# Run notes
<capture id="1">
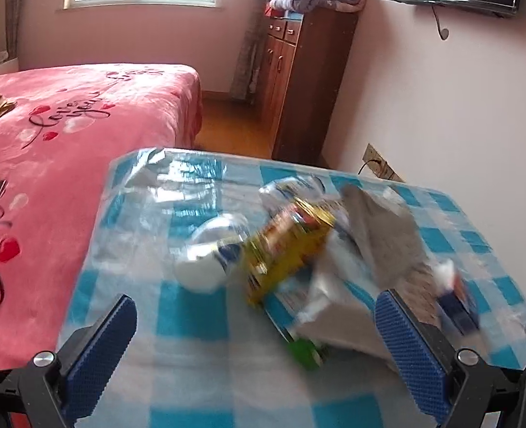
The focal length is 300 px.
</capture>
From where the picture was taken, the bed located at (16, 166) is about 495 mm away.
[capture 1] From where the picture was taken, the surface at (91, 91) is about 929 mm away.
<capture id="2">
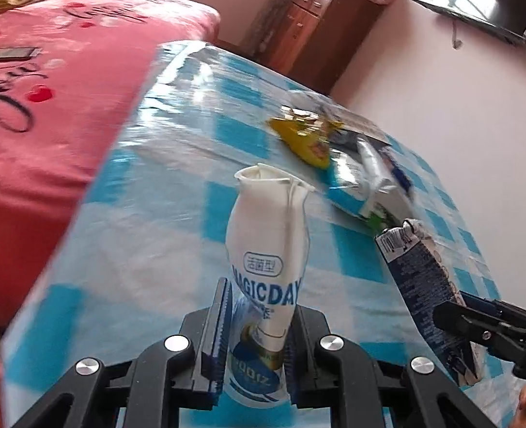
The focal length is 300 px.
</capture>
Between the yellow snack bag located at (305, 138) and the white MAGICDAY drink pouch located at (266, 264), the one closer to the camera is the white MAGICDAY drink pouch.
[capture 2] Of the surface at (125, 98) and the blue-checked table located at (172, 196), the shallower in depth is the blue-checked table located at (172, 196).
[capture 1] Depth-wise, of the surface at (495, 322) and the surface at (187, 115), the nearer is the surface at (495, 322).
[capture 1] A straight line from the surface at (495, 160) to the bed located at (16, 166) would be 1205 mm long.
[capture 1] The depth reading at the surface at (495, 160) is 622 mm.
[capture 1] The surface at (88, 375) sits 67 mm from the camera.
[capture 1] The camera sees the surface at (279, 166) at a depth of 456 mm.
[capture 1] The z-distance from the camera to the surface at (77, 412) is 57 mm.
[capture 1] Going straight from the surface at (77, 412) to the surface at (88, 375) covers 13 mm.
